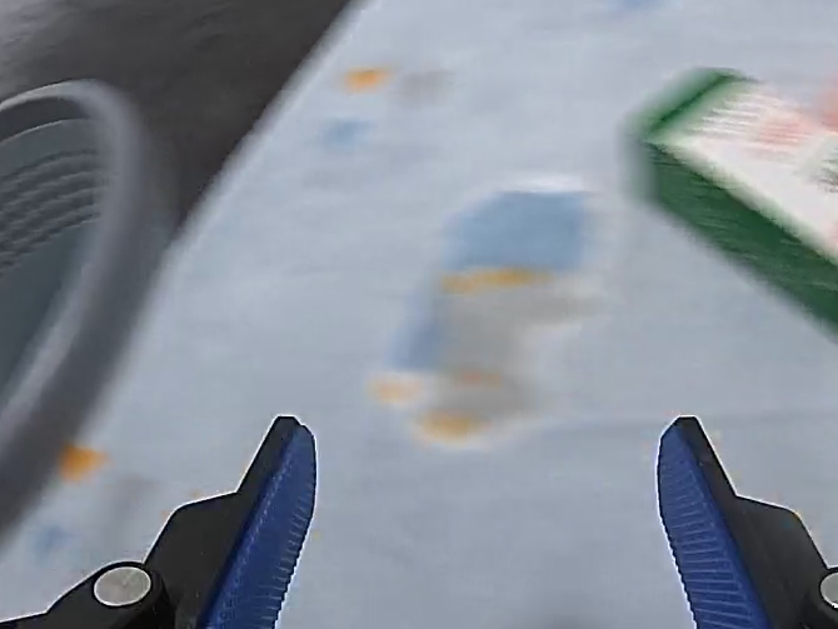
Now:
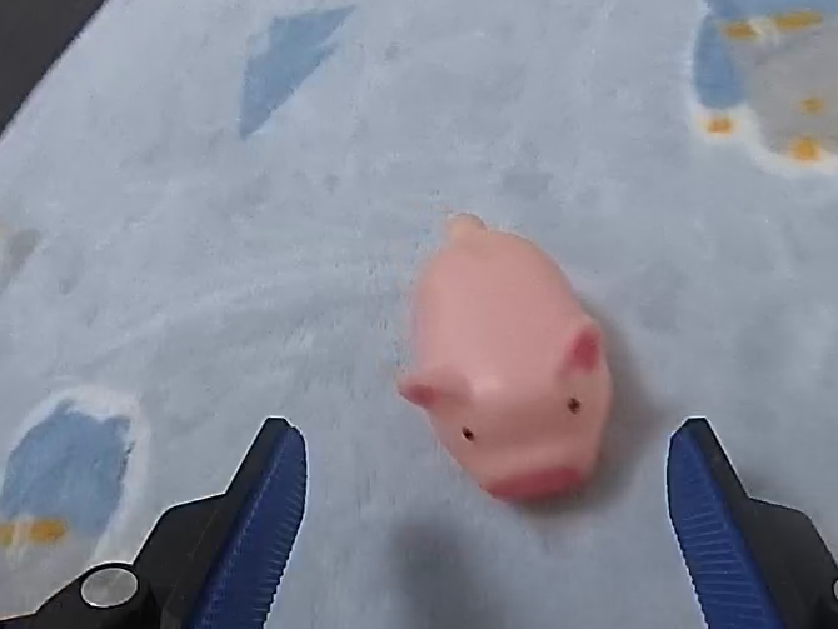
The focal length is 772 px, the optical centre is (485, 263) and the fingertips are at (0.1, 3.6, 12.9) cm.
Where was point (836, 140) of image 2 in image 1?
out of view
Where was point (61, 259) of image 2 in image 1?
[472, 91]
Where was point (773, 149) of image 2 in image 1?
out of view
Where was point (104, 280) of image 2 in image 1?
[527, 105]
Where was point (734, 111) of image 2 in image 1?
out of view
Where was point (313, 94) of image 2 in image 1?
out of view
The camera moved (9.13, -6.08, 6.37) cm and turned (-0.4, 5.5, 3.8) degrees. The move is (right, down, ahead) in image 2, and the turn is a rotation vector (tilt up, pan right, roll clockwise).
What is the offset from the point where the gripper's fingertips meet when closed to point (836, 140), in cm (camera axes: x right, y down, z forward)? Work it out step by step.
Match in image 1: out of view, so can't triangulate
Estimated depth ≈ 16.4 cm
Right of the camera ≈ 8.1 cm
Down from the camera ≈ -2.8 cm
Offset = (right, down, depth) - fingertips = (8.1, -2.8, 16.4) - (0.1, 3.6, 12.9) = (8.0, -6.4, 3.5) cm
Between the fingers? no
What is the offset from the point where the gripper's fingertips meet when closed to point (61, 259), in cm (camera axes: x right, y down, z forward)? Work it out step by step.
Match in image 1: (472, 91)
Lens distortion: too large to triangulate
Estimated depth ≈ 20.4 cm
Right of the camera ≈ -12.6 cm
Down from the camera ≈ -0.1 cm
Offset = (right, down, depth) - fingertips = (-12.6, -0.1, 20.4) - (0.1, 3.6, 12.9) = (-12.7, -3.7, 7.5) cm
Between the fingers? no
